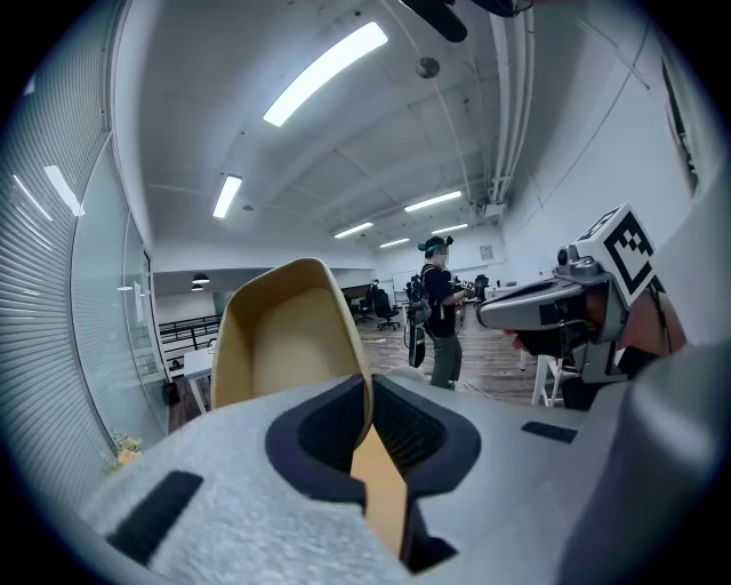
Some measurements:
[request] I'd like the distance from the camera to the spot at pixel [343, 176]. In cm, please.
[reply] The camera is 329.2 centimetres from the spot at pixel [343, 176].
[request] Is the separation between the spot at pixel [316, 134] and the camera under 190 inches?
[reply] Yes.
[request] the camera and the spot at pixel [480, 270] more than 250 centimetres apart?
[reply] Yes.
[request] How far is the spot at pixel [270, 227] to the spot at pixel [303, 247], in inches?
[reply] Around 47.1 inches, point to point.
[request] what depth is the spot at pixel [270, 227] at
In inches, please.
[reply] Maybe 165.9 inches.
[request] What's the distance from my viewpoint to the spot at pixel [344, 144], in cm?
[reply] It's roughly 240.7 centimetres from the lens.
